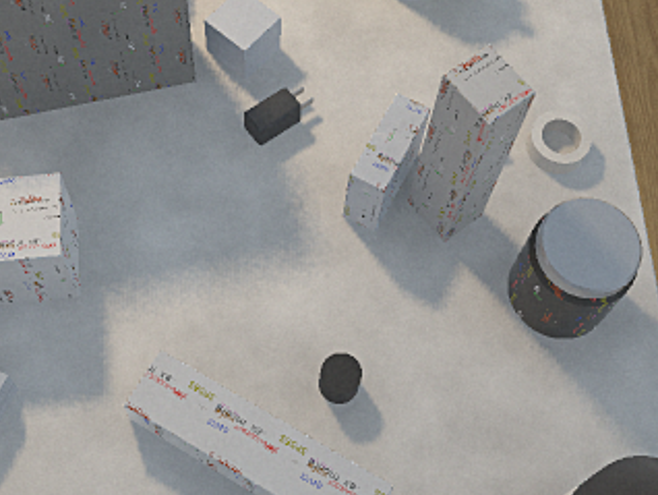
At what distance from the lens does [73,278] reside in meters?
0.756

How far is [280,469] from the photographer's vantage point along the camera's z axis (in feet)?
2.304

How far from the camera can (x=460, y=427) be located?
75.9cm

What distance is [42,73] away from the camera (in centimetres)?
79.1

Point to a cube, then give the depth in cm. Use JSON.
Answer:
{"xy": [243, 34], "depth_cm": 82.8}

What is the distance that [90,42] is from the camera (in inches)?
30.38

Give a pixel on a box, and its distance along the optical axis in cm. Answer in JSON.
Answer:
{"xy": [259, 452], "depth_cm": 70.6}

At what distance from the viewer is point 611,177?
2.777ft

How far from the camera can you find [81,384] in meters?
0.756

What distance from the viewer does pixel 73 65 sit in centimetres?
79.2
